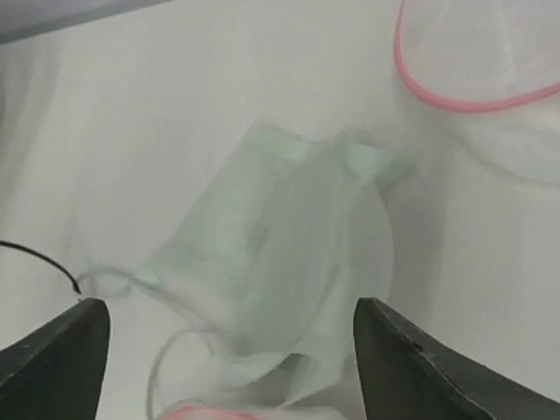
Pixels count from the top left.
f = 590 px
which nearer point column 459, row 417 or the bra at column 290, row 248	Point column 459, row 417.
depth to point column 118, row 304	45 cm.
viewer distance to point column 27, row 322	49 cm.
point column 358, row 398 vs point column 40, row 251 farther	Point column 40, row 251.
